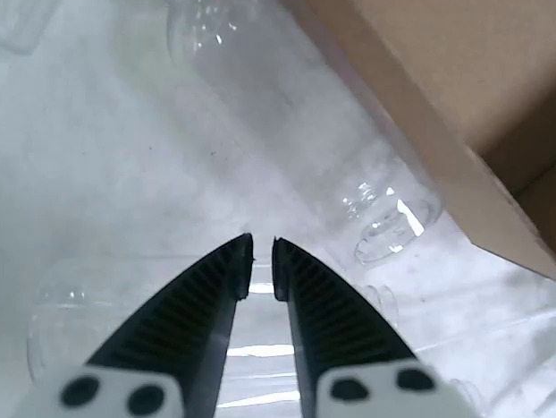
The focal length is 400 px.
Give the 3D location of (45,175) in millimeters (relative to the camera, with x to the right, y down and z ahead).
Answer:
(-83, -12, 146)

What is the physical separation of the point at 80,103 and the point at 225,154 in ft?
0.175

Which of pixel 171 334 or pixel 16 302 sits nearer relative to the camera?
pixel 171 334

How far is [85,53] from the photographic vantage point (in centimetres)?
14.2

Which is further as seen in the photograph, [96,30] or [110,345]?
[96,30]

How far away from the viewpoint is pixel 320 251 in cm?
15.9

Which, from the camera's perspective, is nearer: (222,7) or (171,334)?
(171,334)

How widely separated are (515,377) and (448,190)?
3.76 inches

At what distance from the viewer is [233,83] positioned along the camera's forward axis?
14.8 centimetres

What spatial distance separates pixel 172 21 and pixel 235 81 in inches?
1.16

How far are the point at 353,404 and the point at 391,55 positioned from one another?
0.275ft

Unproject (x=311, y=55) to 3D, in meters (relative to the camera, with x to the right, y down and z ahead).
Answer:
(0.012, -0.056, 0.148)

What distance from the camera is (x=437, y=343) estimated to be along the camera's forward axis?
16.9 cm

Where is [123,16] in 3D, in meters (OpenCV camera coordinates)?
(-0.054, -0.067, 0.142)

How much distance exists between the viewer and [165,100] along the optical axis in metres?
0.146

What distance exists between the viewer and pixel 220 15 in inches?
5.64

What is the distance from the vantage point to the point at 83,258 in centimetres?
15.1

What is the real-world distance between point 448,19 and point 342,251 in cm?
9.6

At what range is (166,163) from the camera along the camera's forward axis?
14.9cm

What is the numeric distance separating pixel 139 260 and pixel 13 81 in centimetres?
7.6

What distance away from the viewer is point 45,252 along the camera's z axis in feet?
0.491
